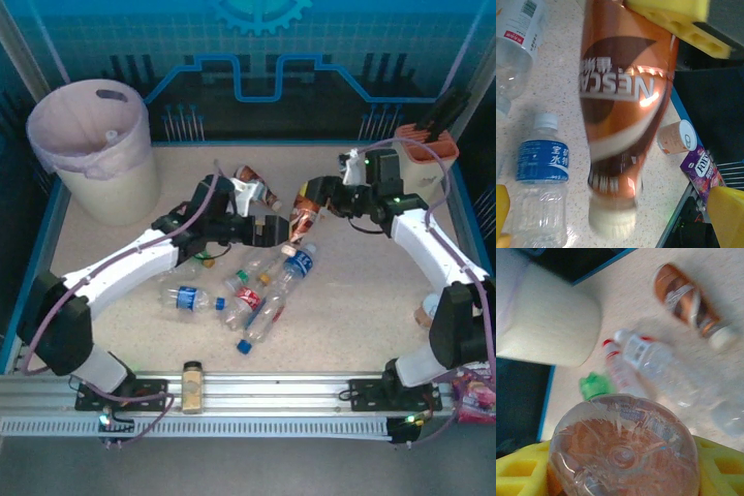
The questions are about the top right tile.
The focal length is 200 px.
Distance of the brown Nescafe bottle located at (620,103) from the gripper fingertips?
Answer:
About 47 millimeters.
